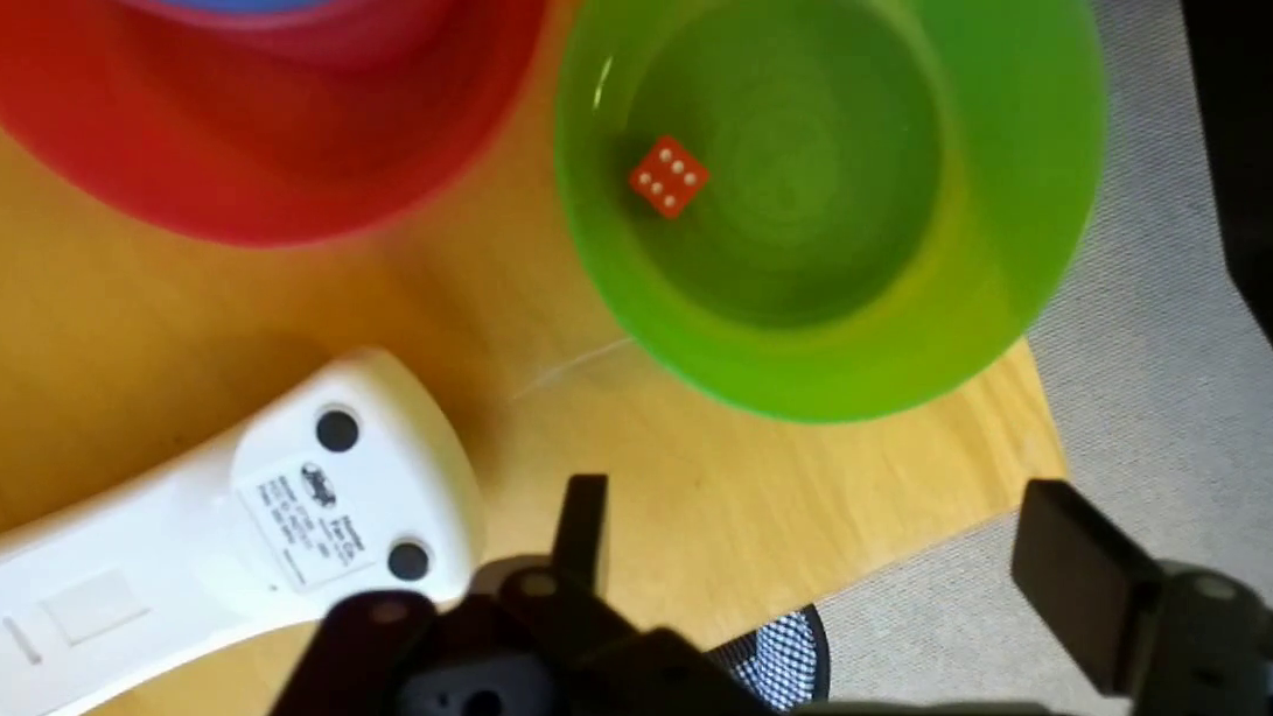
The width of the small red die @ x=670, y=176 is 0.6 inches.
Looking through the camera, the white remote @ x=316, y=509 is about 7.5 inches away.
